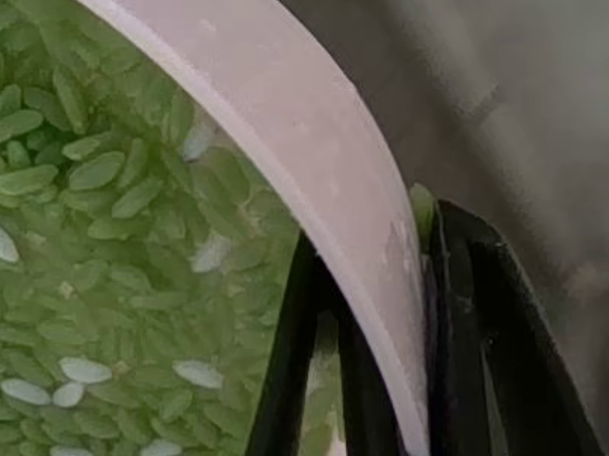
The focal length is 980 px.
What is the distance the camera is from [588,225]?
41.0cm

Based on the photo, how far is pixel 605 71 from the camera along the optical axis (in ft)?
1.282

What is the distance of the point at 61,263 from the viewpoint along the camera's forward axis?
0.158 metres

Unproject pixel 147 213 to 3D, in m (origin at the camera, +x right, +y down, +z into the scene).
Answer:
(-0.024, -0.002, 0.152)

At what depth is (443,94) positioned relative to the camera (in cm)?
40.4

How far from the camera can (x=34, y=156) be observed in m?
0.152

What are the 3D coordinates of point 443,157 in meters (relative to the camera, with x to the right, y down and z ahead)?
(0.057, -0.028, 0.400)

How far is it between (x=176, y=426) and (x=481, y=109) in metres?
0.275

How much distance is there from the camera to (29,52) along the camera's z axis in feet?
0.488

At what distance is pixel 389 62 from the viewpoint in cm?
39.0

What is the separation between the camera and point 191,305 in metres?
0.155

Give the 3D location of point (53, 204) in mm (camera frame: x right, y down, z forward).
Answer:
(-40, -4, 154)

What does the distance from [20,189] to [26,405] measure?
4.3 centimetres

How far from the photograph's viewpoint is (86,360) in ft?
0.540
